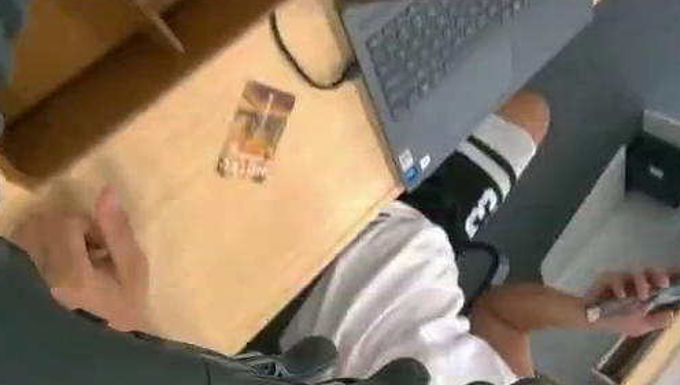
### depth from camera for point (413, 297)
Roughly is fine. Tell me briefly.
In this image, the depth of point (413, 297) is roughly 0.83 meters.

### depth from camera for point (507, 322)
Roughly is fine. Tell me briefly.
In this image, the depth of point (507, 322) is roughly 1.10 meters.

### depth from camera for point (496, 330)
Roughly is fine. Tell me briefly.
In this image, the depth of point (496, 330) is roughly 1.11 meters.

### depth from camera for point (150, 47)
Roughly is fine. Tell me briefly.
In this image, the depth of point (150, 47) is roughly 0.34 meters.

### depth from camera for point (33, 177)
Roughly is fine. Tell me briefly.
In this image, the depth of point (33, 177) is roughly 0.30 meters.

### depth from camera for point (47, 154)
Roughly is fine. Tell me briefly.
In this image, the depth of point (47, 154) is roughly 0.30 meters.

